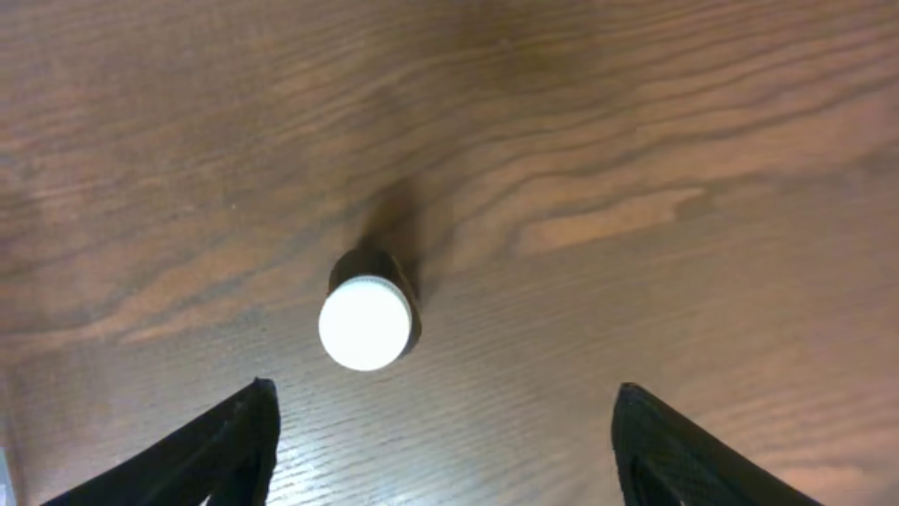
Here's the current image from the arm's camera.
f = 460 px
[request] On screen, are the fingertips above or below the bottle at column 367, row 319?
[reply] below
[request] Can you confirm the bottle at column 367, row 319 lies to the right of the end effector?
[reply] no
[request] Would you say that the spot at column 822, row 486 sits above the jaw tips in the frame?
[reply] no
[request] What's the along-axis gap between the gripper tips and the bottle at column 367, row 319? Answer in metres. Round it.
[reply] 0.06 metres
